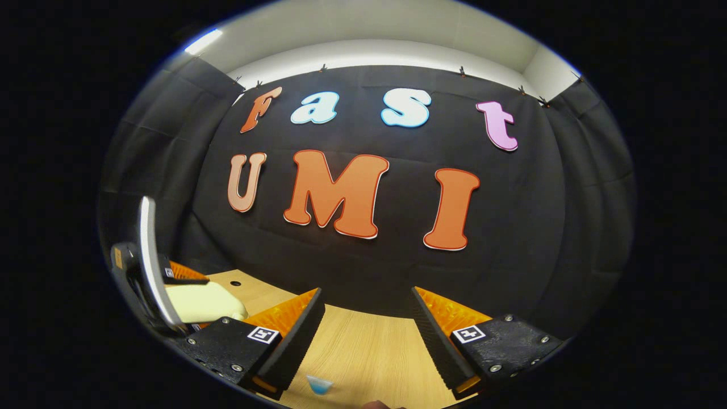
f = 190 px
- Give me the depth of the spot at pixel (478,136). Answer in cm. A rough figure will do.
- 49 centimetres
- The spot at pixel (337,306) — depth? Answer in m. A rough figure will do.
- 0.63 metres
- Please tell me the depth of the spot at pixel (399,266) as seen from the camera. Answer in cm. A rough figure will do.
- 56 centimetres
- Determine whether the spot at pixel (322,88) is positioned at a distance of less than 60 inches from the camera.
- yes
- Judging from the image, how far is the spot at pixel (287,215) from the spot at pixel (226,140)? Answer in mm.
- 715 millimetres
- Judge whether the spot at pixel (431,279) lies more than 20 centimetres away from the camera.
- yes
